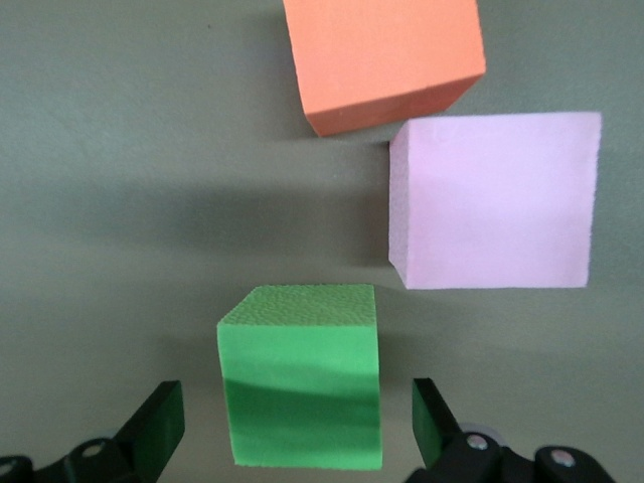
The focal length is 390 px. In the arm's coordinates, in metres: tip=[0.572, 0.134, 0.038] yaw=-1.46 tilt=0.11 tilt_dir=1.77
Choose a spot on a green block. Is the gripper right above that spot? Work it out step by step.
Green block: at (302, 388)
Spot straight below the gripper: (298, 384)
Error right in the image ≈ 0.005 m
Error up in the image ≈ 0.010 m
Image right, in the arm's axes = (cos(yaw), sin(yaw)) = (cos(-1.46), sin(-1.46)) = (0.111, -0.994)
Image up, in the arm's axes = (-sin(yaw), cos(yaw)) = (0.994, 0.111)
Move = error right · image right + error up · image up = 0.005 · (0.111, -0.994) + 0.010 · (0.994, 0.111) = (0.010, -0.004) m
Target = tip + move = (0.572, 0.134) + (0.010, -0.004) = (0.582, 0.130) m
Length of the move = √(0.010² + (-0.004)²) = 0.011 m
Lined up (within 0.02 m)? 0.011 < 0.02, so yes
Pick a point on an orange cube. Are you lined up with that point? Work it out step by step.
Orange cube: at (381, 56)
Spot straight below the gripper: (298, 384)
Error right in the image ≈ 0.034 m
Error up in the image ≈ 0.124 m
Image right, in the arm's axes = (cos(yaw), sin(yaw)) = (cos(-1.46), sin(-1.46)) = (0.111, -0.994)
Image up, in the arm's axes = (-sin(yaw), cos(yaw)) = (0.994, 0.111)
Move = error right · image right + error up · image up = 0.034 · (0.111, -0.994) + 0.124 · (0.994, 0.111) = (0.127, -0.020) m
Target = tip + move = (0.572, 0.134) + (0.127, -0.020) = (0.699, 0.114) m
Length of the move = √(0.127² + (-0.020)²) = 0.129 m
Lined up (within 0.02 m)? 0.129 ≥ 0.02, so no
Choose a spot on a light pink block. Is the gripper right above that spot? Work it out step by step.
Light pink block: at (493, 201)
Spot straight below the gripper: (298, 384)
Error right in the image ≈ 0.072 m
Error up in the image ≈ 0.077 m
Image right, in the arm's axes = (cos(yaw), sin(yaw)) = (cos(-1.46), sin(-1.46)) = (0.111, -0.994)
Image up, in the arm's axes = (-sin(yaw), cos(yaw)) = (0.994, 0.111)
Move = error right · image right + error up · image up = 0.072 · (0.111, -0.994) + 0.077 · (0.994, 0.111) = (0.085, -0.063) m
Target = tip + move = (0.572, 0.134) + (0.085, -0.063) = (0.657, 0.071) m
Length of the move = √(0.085² + (-0.063)²) = 0.106 m
Lined up (within 0.02 m)? 0.106 ≥ 0.02, so no
